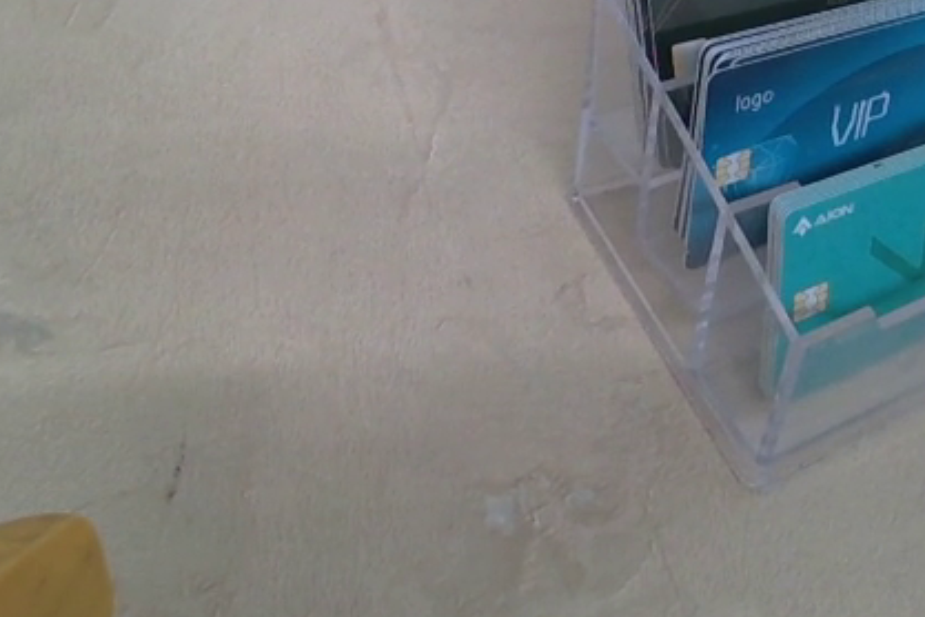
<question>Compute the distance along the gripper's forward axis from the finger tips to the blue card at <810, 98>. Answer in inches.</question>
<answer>Roughly 5.4 in ahead of the tips.</answer>
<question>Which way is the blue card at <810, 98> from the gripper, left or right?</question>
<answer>Hmm, right.</answer>
